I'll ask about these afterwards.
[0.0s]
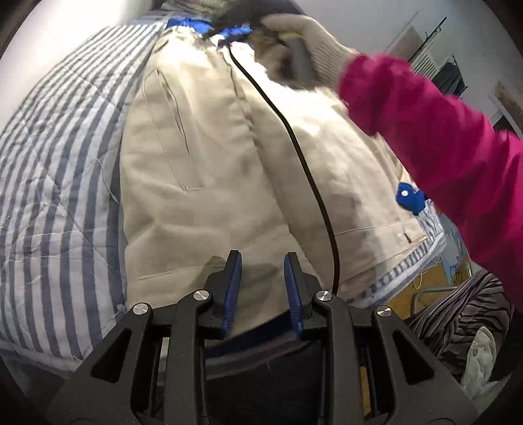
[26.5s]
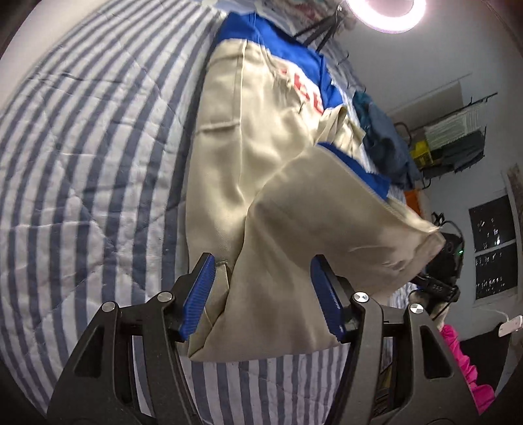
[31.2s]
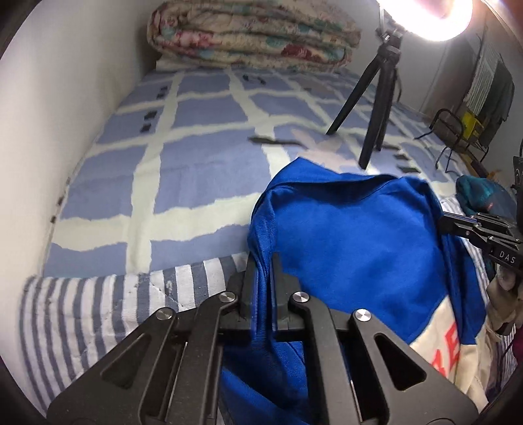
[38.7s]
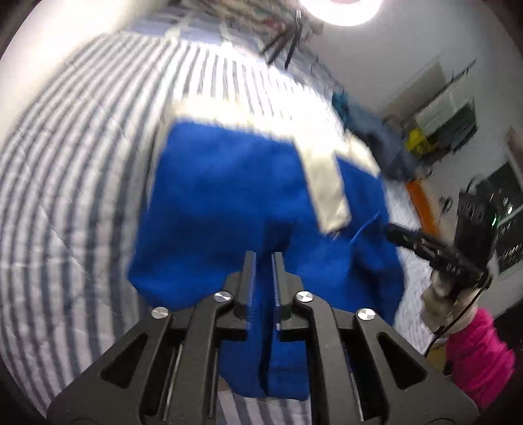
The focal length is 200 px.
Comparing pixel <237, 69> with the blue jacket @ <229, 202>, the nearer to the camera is the blue jacket @ <229, 202>.
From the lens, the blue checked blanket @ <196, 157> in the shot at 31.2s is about 22.9 cm away.
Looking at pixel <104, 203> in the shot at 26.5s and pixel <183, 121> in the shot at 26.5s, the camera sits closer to pixel <104, 203> in the shot at 26.5s.
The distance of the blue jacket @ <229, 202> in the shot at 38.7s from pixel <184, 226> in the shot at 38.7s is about 3.2 cm.
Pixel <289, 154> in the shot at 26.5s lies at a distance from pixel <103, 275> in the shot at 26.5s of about 19.2 cm.
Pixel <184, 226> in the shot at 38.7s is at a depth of 10.7 cm.
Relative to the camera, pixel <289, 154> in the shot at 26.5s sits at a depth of 19.7 cm.
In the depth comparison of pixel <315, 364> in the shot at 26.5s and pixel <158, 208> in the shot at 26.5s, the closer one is pixel <158, 208> in the shot at 26.5s.
